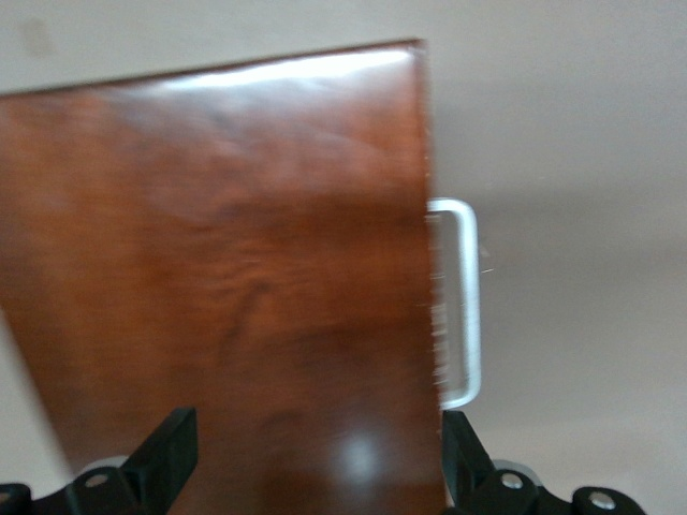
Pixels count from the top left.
- Tell me how far it is between the spot at (583, 73) and the spot at (639, 128). I need it in metres.
- Roughly 0.080 m.
- I'd like to know which is nearer the camera: the spot at (610, 497) or the spot at (373, 34).
- The spot at (610, 497).
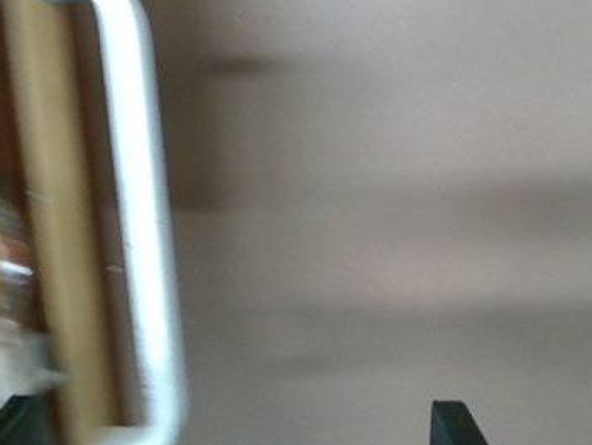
- Tell me how far it is between the spot at (203, 398) and the spot at (376, 401). I need it in metres.
- Roughly 0.101 m.
- I'd like to know which is nearer the camera: the spot at (14, 21) or the spot at (276, 376).
- The spot at (14, 21).
